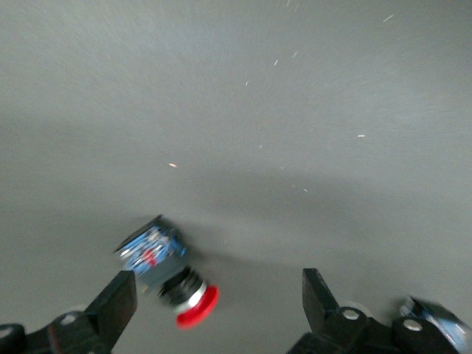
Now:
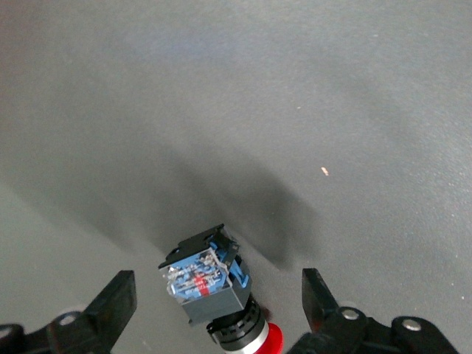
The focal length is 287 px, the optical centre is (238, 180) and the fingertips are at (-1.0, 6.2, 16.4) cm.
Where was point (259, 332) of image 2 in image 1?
[198, 289]
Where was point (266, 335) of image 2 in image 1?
[204, 290]
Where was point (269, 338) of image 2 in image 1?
[207, 294]
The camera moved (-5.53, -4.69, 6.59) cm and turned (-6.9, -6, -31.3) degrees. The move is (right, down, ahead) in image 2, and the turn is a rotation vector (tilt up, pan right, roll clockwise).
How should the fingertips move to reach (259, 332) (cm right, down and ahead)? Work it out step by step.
Match in image 1: (198, 289)
Lens distortion: small
Without the rotation = (198, 289) rotated by (6.9, 6, 31.3) degrees = (188, 224)
Parallax in y = 224 - 332 = -108 px
Pixels from centre = 224 - 180 = 44 px
Depth = (focal length * move down - pixels from centre * move ahead) / parallax = (287 * (-4.69) - 44 * 6.59) / (-108) = (-1346.03 - 289.96) / (-108) = -1635.99 / (-108) = 15.1 cm
Right of the camera ~ 1.2 cm
Down from the camera ~ 8.1 cm
Offset = (right, down, depth) - fingertips = (1.2, 8.1, 15.1) - (-1.0, 6.2, 16.4) = (2.2, 1.9, -1.3) cm
If I closed now, would that point be between the fingertips? no
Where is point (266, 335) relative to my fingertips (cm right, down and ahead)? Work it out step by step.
Match in image 1: (204, 290)
Lens distortion: small
Without the rotation = (204, 290) rotated by (6.9, 6, 31.3) degrees = (193, 228)
Parallax in y = 228 - 335 = -107 px
Pixels from centre = 228 - 180 = 48 px
Depth = (focal length * move down - pixels from centre * move ahead) / parallax = (287 * (-4.69) - 48 * 6.59) / (-107) = (-1346.03 - 316.32) / (-107) = -1662.35 / (-107) = 15.5 cm
Right of the camera = (x - centre x) * depth / focal length = (266 - 238) * 15.5 / 287 = 1.5 cm
Down from the camera = (y - centre y) * depth / focal length = (335 - 180) * 15.5 / 287 = 8.4 cm
Offset = (right, down, depth) - fingertips = (1.5, 8.4, 15.5) - (-1.0, 6.2, 16.4) = (2.5, 2.2, -0.9) cm
If I closed now, would that point be between the fingertips? no
